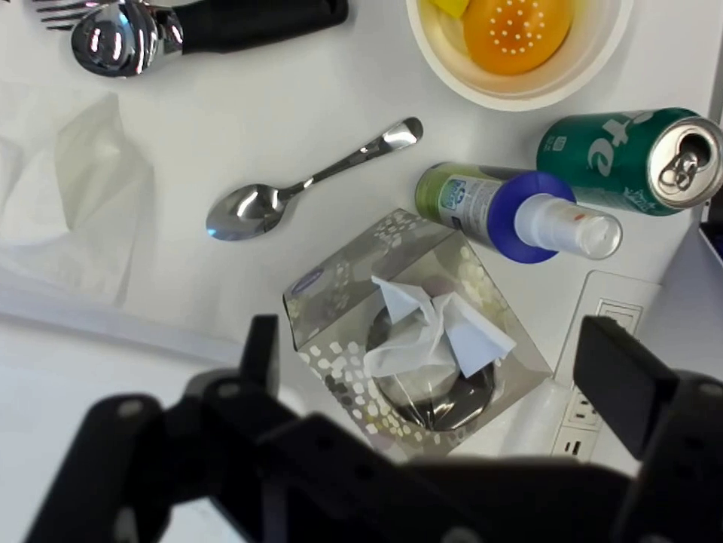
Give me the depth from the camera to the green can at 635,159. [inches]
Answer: ~13.5 inches
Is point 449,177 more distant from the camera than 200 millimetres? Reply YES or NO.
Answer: YES
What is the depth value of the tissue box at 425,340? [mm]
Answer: ~289 millimetres
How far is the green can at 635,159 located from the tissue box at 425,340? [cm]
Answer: ~17.3 centimetres
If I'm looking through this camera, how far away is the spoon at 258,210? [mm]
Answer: ~404 millimetres
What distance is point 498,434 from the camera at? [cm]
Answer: ~50.7 centimetres
